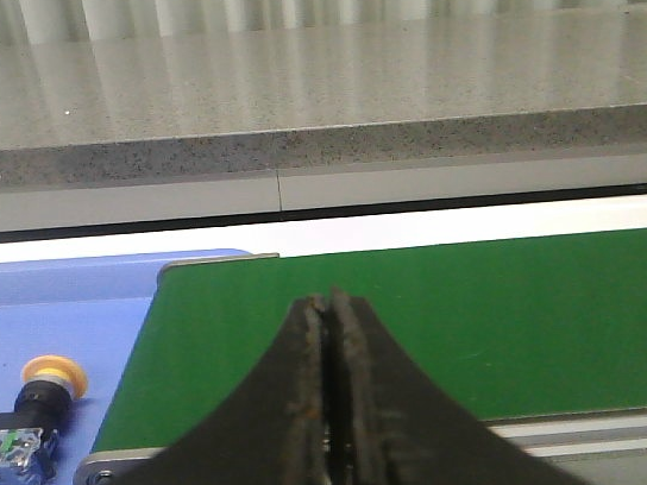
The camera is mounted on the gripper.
Looking through the camera, the spot at pixel column 186, row 275 is about 37 cm away.
From where the picture was taken, the spot at pixel column 575, row 378 is about 27 cm away.
The scene depth at the spot at pixel column 528, row 341 is 30 cm.
The depth offset of the spot at pixel column 41, row 251 relative to the spot at pixel column 334, row 310 is 45 cm.
The z-distance from the camera to the spot at pixel column 234, row 310 is 34 cm.
The distance between the camera and the spot at pixel column 208, row 445 comes out to 7 cm.
The spot at pixel column 528, row 341 lies at a distance from the spot at pixel column 234, row 310 of about 16 cm.
